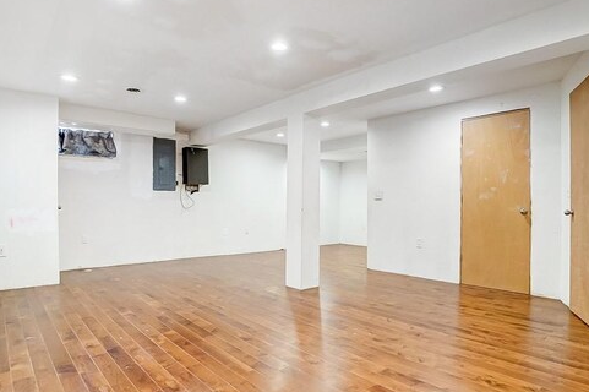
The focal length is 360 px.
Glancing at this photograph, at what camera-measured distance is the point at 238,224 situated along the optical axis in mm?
7650

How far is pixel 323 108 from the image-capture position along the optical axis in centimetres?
413

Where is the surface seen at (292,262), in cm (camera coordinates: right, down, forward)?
(-2, 84, 450)

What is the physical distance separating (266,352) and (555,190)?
3.64m

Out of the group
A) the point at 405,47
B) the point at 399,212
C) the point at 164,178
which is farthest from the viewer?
the point at 164,178

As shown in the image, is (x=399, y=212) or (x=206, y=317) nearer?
(x=206, y=317)

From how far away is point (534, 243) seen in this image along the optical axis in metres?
4.06

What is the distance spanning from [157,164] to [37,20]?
3959 mm

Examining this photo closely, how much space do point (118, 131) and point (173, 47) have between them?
3.44m

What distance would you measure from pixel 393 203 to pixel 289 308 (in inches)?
103

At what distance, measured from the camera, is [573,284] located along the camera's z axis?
3401 millimetres

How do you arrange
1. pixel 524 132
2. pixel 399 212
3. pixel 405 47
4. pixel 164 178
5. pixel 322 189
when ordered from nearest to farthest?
pixel 405 47 → pixel 524 132 → pixel 399 212 → pixel 164 178 → pixel 322 189

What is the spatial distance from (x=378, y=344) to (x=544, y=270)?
2.61m

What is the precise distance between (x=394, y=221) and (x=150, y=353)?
12.8ft

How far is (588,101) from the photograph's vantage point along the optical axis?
3024mm

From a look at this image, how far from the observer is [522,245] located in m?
4.16

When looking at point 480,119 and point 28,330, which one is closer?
point 28,330

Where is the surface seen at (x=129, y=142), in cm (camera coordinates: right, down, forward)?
(-286, -93, 630)

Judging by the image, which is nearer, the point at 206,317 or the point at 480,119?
the point at 206,317

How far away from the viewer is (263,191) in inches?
319

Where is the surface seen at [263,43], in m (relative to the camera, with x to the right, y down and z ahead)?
(-0.26, -1.32, 3.07)

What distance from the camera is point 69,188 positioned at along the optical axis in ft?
18.8

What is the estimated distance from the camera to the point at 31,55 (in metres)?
3.43
